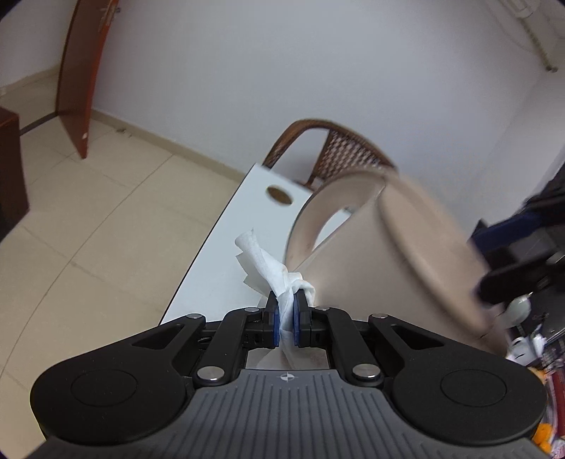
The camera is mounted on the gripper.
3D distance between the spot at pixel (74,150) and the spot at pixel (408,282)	2.063 m
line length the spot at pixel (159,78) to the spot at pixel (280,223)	1.726 m
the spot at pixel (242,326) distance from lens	0.089 m
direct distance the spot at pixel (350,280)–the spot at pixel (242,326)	0.075 m
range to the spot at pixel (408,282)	0.120 m
